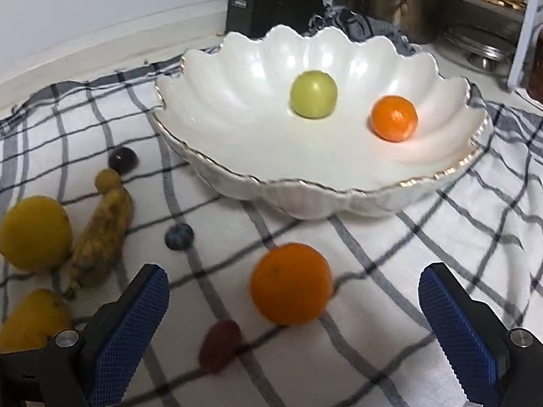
> If the photo is flipped horizontally, on which side of the small yellow-brown fruit at pixel (34, 230) would the orange at pixel (289, 286) appear: right or left?
Options: right | left
left
> Someone behind the camera is looking at the orange at pixel (289, 286). Which way should they turn their head to see the small yellow-brown fruit at pixel (34, 230), left or right?
Options: right | left
left
> Suppose a cable pulls the green fruit at pixel (314, 90) and the orange at pixel (289, 286) toward the lens at the same speed. Does the orange at pixel (289, 286) arrive first?
Options: no | yes
yes
